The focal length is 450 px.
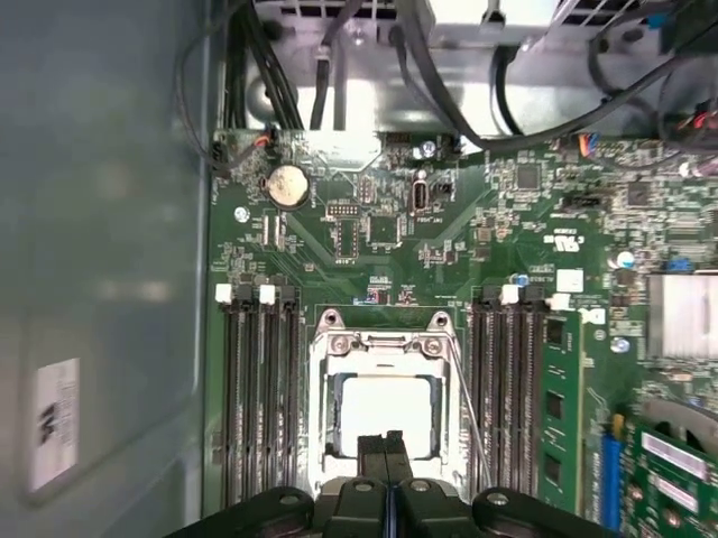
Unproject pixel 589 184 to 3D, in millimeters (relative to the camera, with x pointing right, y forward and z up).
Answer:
(121, 229, 46)

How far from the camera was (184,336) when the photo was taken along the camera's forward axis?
20.3 centimetres

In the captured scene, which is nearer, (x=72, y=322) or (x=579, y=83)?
(x=72, y=322)

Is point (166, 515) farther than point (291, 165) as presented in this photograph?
No

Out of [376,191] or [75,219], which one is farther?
[376,191]

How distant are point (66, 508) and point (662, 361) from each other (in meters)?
0.260

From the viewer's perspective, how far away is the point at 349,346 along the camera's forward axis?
0.219 metres

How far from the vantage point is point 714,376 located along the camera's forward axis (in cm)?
22.7

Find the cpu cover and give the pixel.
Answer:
(336, 370)

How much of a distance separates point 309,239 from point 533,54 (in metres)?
0.161

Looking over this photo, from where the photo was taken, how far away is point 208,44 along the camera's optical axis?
0.221 metres

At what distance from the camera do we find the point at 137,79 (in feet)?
0.508

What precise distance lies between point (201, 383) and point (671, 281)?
24.0 cm

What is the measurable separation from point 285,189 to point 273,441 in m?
0.125

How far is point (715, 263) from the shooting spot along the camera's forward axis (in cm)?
22.8

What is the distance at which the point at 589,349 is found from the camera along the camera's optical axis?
227mm

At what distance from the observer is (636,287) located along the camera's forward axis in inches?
8.96

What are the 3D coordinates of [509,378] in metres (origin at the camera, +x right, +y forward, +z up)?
(0.077, 0.223, -0.053)
